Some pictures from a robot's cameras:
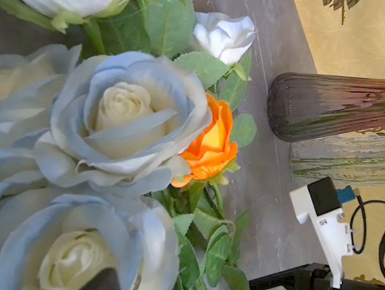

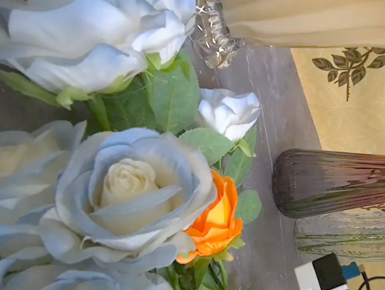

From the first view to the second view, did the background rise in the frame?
No.

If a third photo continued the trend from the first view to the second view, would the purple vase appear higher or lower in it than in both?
Lower.

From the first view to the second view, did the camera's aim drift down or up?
Up.

